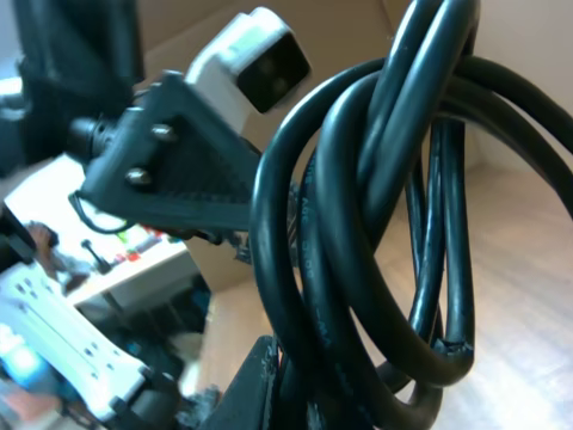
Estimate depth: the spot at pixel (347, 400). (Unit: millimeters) 69 mm.
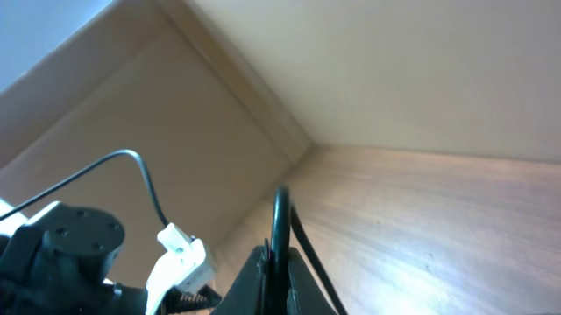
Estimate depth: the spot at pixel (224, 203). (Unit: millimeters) 965 mm.
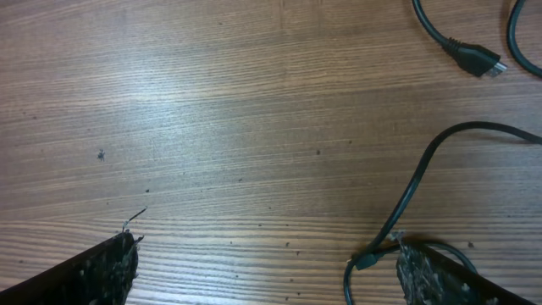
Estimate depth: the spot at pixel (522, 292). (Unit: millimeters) 254 mm.
